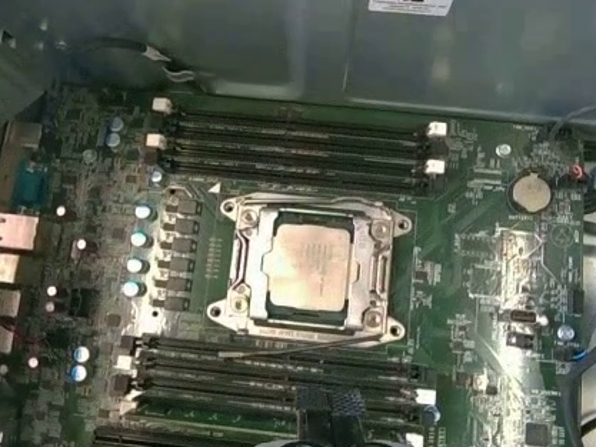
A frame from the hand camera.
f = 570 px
Could you work out the distance between the small square silvery-topped cpu at 310,266 and the case wall at 269,7? Answer in m. Roughly is fine. 0.13
Could you work out the distance between the green motherboard at 496,279 and point 146,254? Answer in m. Roughly is fine. 0.19
Could you work out the distance between point 373,17 and point 116,289? Answer in m. Roughly is fine. 0.19
Could you work out the distance between point 189,114 and point 342,104? Answer in m. Roughly is fine. 0.09
Could you work out the distance between point 109,130 and point 87,257? Answer in m. Roughly is fine. 0.07
Find how much deeper point 116,289 is than the case wall at 269,7 in this image. Answer in m. Roughly is fine. 0.08
Estimate depth: the small square silvery-topped cpu at 310,266. Answer in m. Roughly is fine. 0.30
The green motherboard at 496,279 — depth? Answer in m. Roughly is fine. 0.30
